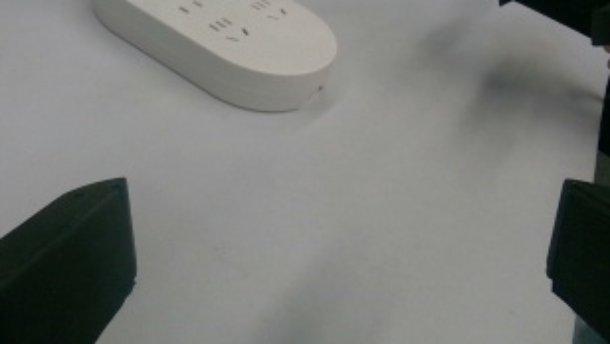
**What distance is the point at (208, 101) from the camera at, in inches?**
The camera is 10.2 in from the point at (208, 101).

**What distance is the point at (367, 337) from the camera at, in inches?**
The camera is 7.5 in from the point at (367, 337).

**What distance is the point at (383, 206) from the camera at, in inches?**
The camera is 9.6 in from the point at (383, 206).

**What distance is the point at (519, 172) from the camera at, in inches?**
The camera is 11.8 in from the point at (519, 172).

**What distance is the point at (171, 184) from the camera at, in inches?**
The camera is 8.4 in from the point at (171, 184).

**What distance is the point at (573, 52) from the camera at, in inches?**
The camera is 18.4 in from the point at (573, 52).

